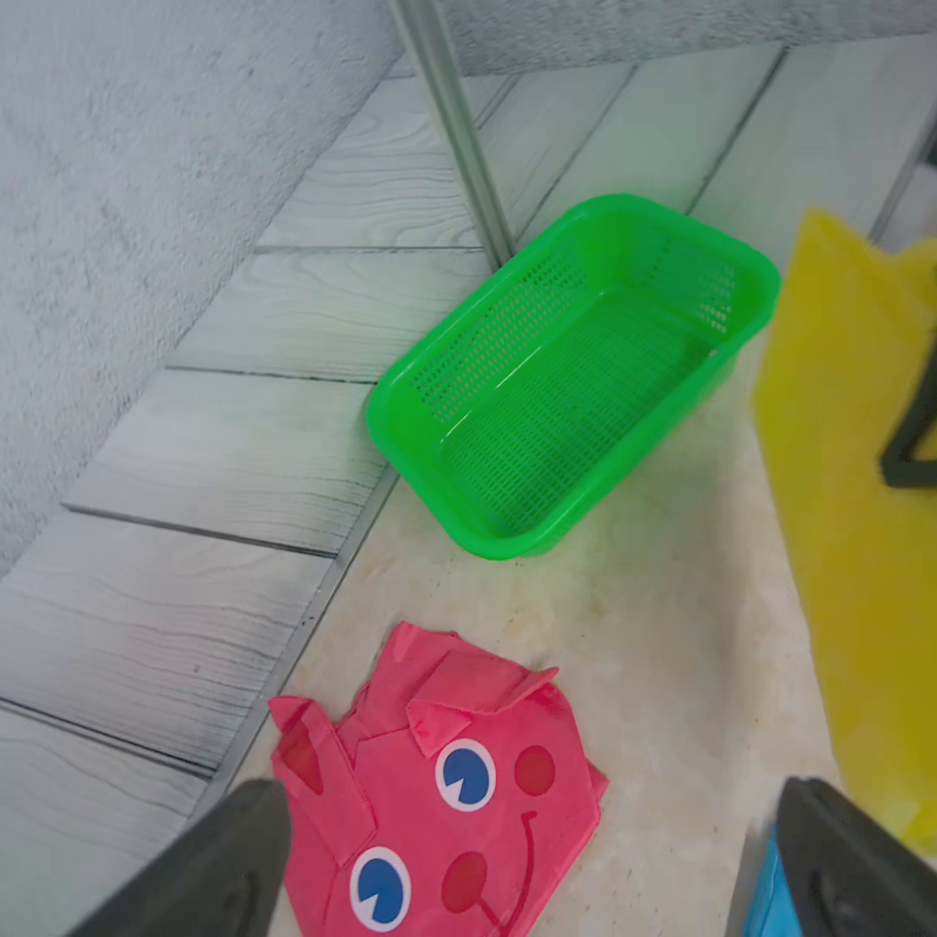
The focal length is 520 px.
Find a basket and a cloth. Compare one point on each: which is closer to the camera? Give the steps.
Basket: pixel (525, 404), depth ≈ 58.8 cm
Cloth: pixel (447, 789), depth ≈ 42.7 cm
Comparison: 42.7 < 58.8
Closer: cloth
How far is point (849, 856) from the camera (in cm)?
7.2
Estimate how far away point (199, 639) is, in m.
0.54
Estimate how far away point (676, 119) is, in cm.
71.5
